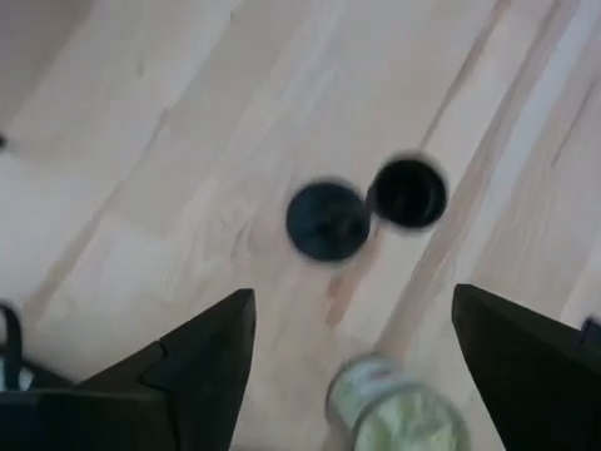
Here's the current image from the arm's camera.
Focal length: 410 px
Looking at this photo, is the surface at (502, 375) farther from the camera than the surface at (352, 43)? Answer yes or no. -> no
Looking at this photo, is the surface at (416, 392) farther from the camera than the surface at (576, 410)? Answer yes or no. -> yes
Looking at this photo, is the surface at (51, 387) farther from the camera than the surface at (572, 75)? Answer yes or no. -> no
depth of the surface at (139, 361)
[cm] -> 6.8 cm
